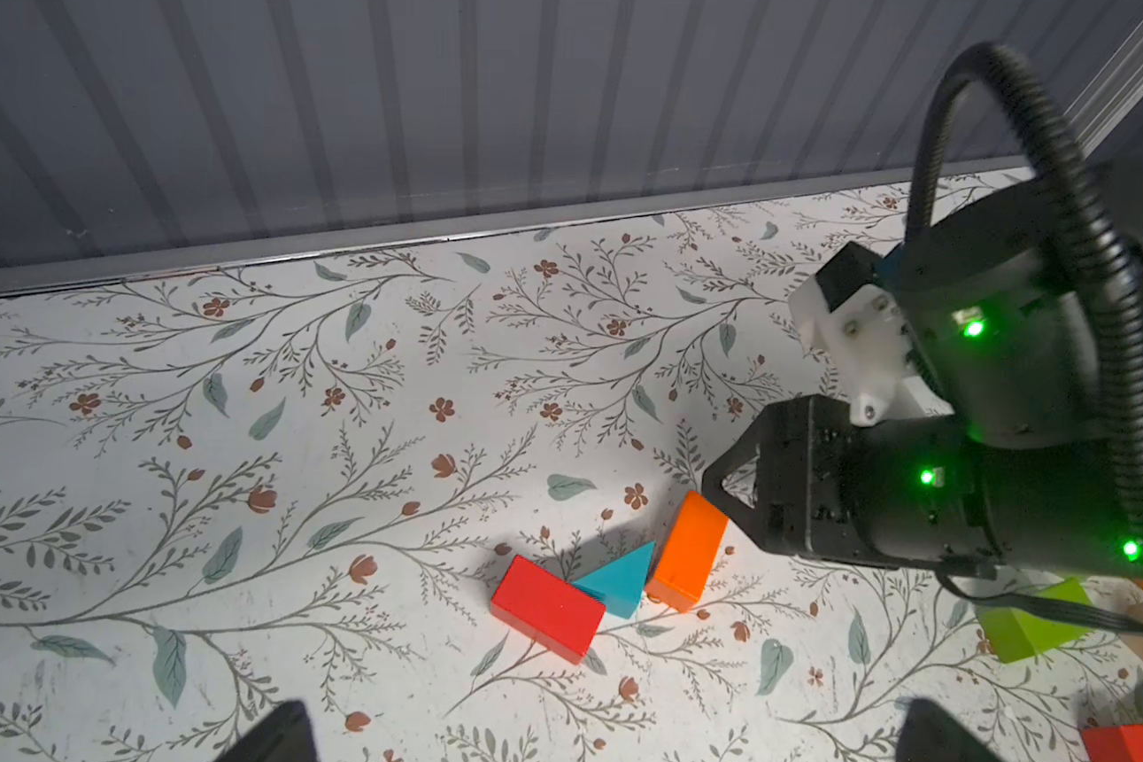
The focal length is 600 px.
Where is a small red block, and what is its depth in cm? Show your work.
Pixel: (542, 603)
Opposite edges: (501, 583), (594, 636)
Span in the image = sqrt((594 - 501)^2 + (636 - 583)^2) = 107 px
Physical span ≈ 5.7 cm
Distance = focal length * physical span / span in the image = 600 * 5.7 / 107 = 32.0 cm
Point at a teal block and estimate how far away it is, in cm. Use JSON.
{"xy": [613, 585], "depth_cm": 33.4}
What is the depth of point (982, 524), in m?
0.218
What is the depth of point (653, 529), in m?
0.388
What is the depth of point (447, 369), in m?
0.423
